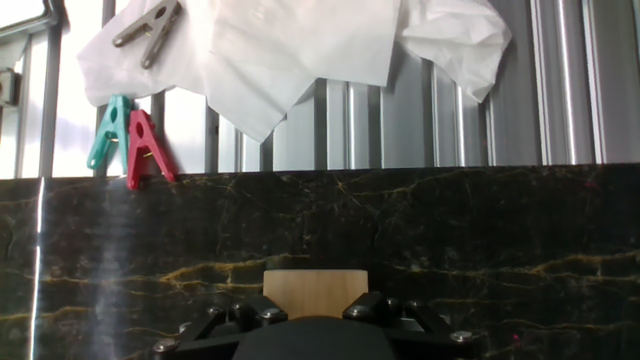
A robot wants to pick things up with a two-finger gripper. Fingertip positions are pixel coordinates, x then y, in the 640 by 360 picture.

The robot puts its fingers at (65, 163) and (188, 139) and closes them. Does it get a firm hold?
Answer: Yes

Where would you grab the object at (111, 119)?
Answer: [[83, 141], [177, 141]]

